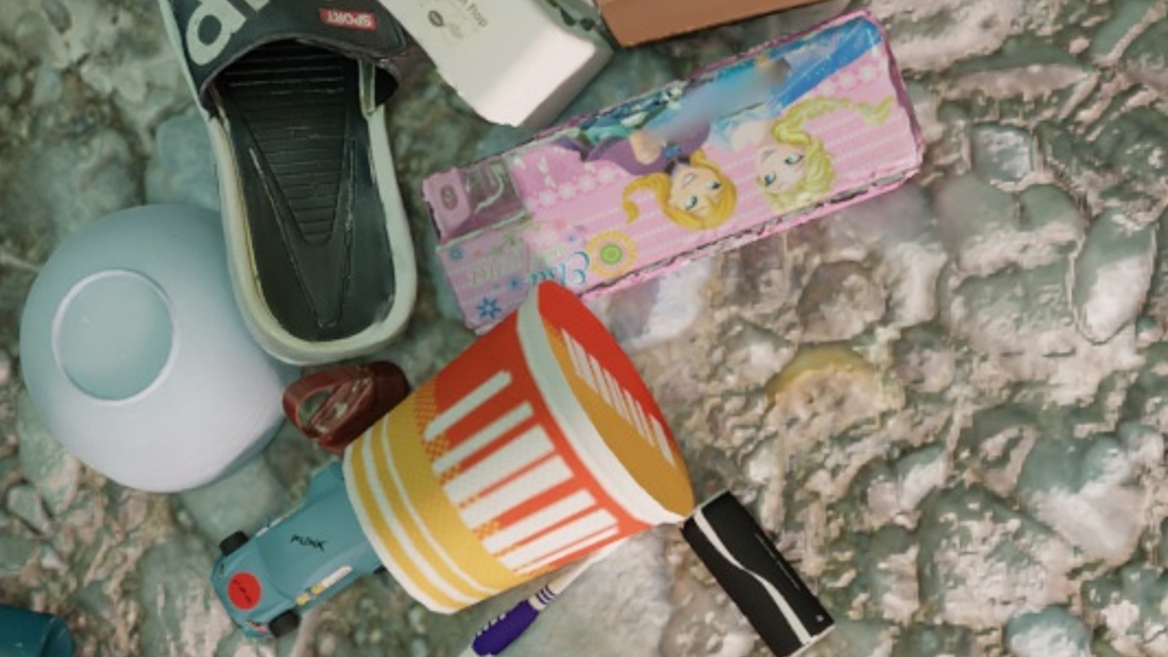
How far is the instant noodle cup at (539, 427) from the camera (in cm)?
93.1
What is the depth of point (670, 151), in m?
0.908
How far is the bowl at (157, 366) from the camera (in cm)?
100.8
